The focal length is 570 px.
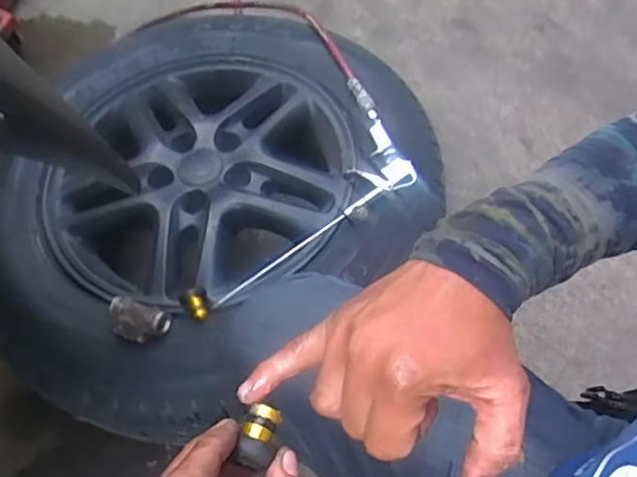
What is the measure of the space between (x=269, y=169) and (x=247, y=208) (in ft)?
0.238

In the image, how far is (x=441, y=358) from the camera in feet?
0.907

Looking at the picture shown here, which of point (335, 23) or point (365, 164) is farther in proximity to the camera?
point (335, 23)

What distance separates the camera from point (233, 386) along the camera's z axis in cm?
66.0

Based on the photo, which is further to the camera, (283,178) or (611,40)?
(611,40)

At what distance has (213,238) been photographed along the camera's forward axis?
2.540ft

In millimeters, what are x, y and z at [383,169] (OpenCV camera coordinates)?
(87, -93, 763)

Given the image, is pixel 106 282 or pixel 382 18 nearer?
pixel 106 282

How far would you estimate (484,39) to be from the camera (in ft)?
4.109

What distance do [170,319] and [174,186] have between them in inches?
8.15

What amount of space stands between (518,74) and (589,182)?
90.3cm

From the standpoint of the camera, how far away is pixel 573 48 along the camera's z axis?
1165 mm

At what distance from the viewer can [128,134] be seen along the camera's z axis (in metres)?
0.926

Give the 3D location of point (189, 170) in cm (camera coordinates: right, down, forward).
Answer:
(-18.4, -9.8, 83.7)

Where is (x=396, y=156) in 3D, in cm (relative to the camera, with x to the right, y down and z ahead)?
(10.6, -11.0, 76.4)

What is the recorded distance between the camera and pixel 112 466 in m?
0.845

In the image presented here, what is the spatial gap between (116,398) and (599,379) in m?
0.658

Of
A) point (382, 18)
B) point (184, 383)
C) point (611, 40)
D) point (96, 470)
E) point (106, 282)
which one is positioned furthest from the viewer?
point (382, 18)

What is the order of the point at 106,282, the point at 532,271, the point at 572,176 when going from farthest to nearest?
the point at 106,282 → the point at 572,176 → the point at 532,271

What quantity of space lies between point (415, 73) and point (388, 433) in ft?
3.402

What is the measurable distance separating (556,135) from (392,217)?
1.712 ft

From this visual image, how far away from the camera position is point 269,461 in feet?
0.977

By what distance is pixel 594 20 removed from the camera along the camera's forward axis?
3.901 ft
